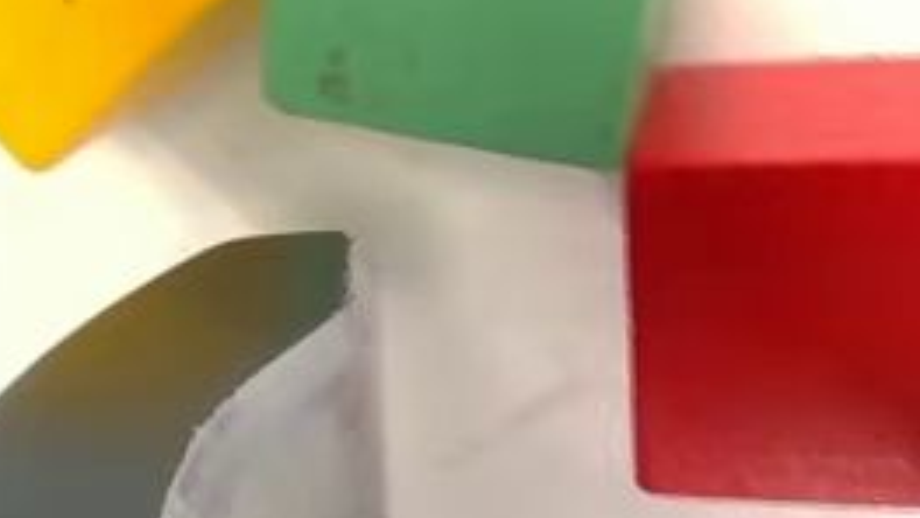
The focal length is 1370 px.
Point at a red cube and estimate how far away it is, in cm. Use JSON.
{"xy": [834, 215], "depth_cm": 13.5}
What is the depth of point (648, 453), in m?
0.152
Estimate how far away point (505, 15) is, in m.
0.137
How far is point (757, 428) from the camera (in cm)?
14.7
